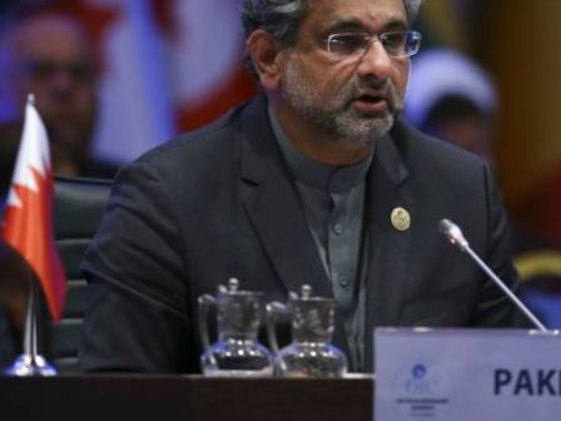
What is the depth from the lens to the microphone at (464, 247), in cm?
626.6
